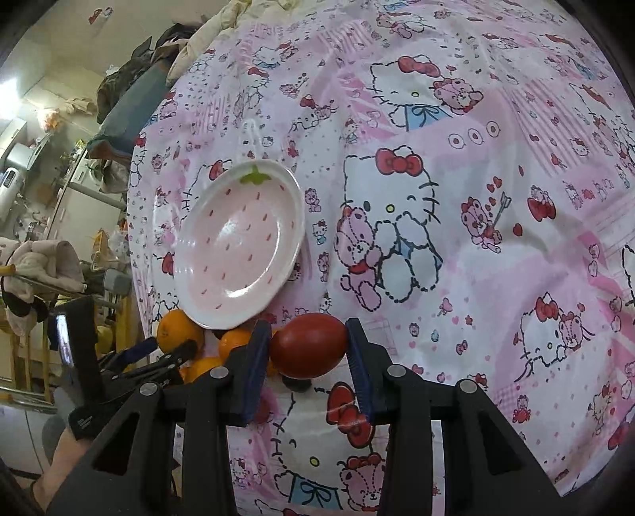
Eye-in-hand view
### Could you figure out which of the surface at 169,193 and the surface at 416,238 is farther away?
the surface at 169,193

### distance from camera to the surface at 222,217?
about 310 mm

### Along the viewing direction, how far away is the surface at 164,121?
about 407 mm

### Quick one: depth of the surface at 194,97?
about 430 mm

